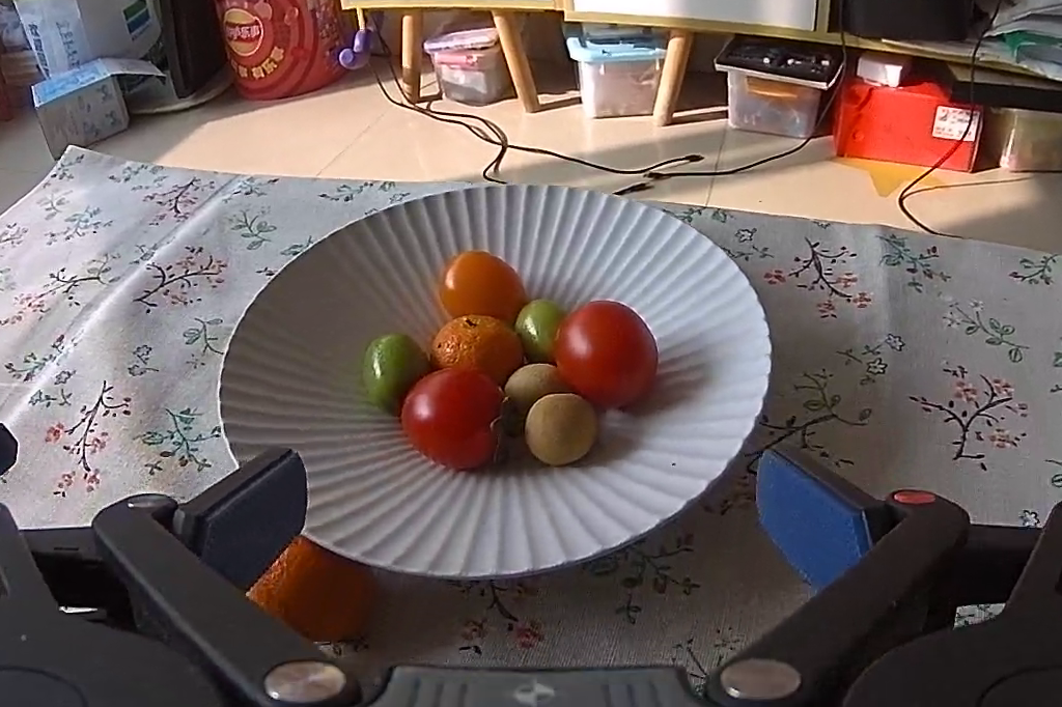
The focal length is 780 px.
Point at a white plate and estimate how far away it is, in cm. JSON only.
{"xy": [379, 505], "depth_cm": 24.5}
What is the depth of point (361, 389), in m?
0.302
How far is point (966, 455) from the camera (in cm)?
25.9
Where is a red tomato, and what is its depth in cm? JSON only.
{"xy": [603, 346], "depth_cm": 26.9}
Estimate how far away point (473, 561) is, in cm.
21.3
